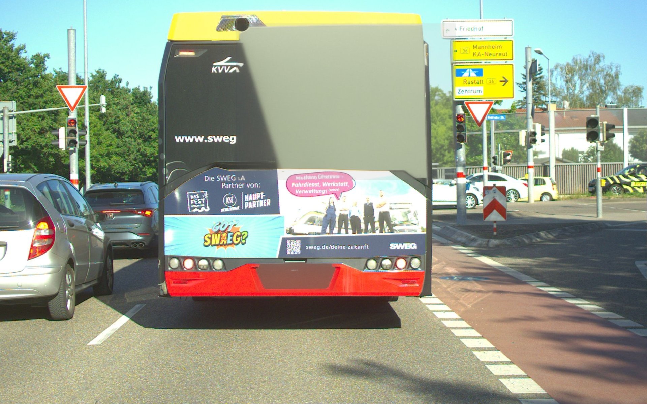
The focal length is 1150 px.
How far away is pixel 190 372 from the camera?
9.03m

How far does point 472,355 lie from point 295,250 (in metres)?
1.85

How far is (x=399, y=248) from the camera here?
10.6 meters

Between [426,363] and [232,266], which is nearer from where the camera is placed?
[426,363]

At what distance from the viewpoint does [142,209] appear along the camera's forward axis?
20910 mm

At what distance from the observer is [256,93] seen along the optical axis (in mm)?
10503

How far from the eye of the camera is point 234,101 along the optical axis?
10.5 meters

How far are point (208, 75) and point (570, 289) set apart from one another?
7194 mm

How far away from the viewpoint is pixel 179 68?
1047 centimetres

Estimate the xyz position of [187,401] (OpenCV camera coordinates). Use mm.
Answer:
(-918, 1385, 7911)

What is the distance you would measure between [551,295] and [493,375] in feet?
20.3

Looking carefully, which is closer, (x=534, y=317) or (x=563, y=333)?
(x=563, y=333)

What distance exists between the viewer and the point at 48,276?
11.8 meters

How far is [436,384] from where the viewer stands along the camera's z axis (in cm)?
860

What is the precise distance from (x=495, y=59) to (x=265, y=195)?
22568 millimetres

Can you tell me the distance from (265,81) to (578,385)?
3963mm

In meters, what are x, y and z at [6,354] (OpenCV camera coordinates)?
(-2.77, 1.37, 10.16)

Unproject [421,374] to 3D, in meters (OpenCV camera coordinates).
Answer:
(0.77, 1.36, 8.93)

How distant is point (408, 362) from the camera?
31.4 feet

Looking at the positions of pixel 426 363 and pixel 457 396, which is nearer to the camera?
pixel 457 396

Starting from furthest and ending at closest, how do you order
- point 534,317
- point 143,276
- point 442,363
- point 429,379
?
point 143,276, point 534,317, point 442,363, point 429,379

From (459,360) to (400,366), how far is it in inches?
20.6

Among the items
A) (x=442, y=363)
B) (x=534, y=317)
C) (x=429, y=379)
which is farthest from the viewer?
(x=534, y=317)
